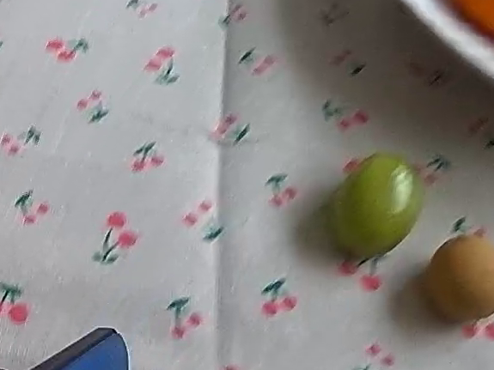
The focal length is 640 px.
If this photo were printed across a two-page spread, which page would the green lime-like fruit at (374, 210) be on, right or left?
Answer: Right
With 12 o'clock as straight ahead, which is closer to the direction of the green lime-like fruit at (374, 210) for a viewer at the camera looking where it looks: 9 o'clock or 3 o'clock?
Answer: 3 o'clock
